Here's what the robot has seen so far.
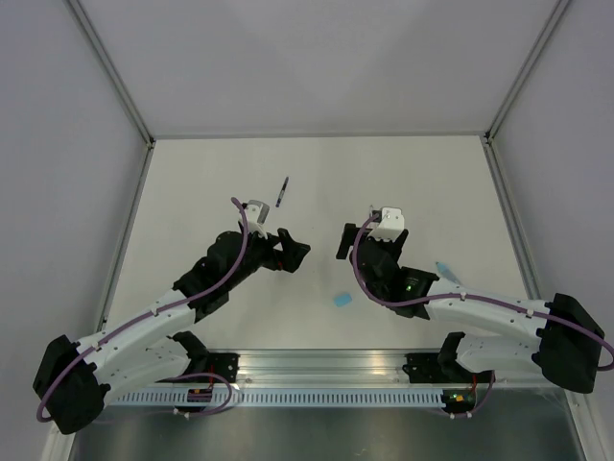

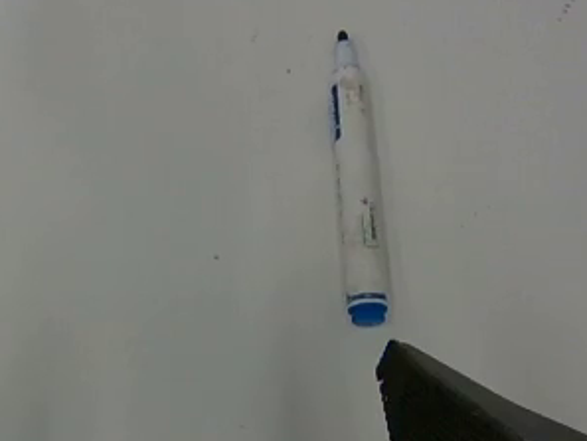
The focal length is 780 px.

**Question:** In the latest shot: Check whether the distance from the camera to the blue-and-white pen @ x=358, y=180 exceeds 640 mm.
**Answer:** Nope

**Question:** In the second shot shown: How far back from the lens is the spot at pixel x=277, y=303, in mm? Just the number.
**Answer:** 317

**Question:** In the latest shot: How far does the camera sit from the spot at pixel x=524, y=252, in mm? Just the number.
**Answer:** 322

